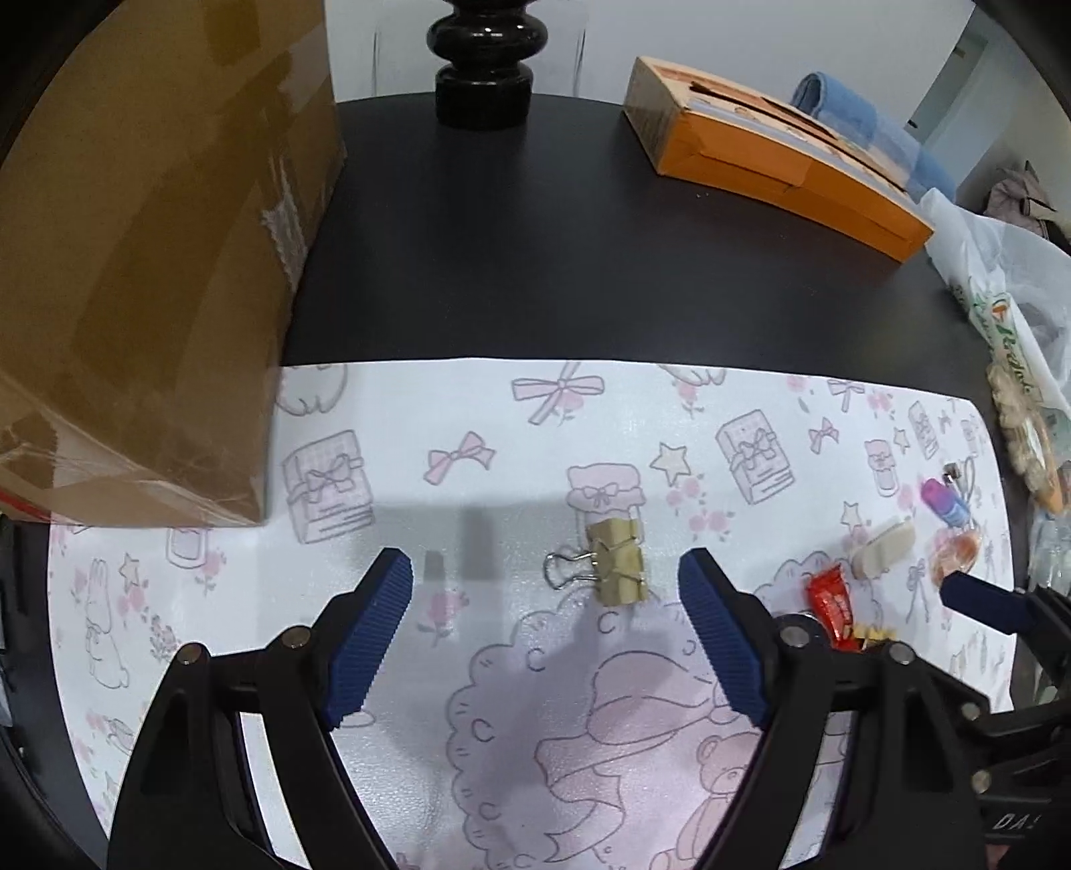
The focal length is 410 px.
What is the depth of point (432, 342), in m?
0.178
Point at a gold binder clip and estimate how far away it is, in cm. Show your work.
Position in the image: (615, 554)
Opposite edges: (543, 570), (642, 558)
Size in pixels = √((642 - 543)² + (570 - 558)²) = 100 px
Actual size ≈ 3.8 cm
Distance = focal length · actual size / size in pixels = 410 · 3.8 / 100 = 15.6 cm
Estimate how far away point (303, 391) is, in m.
0.161
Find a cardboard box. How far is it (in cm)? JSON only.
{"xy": [711, 131], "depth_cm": 21.3}
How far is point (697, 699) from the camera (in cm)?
13.6
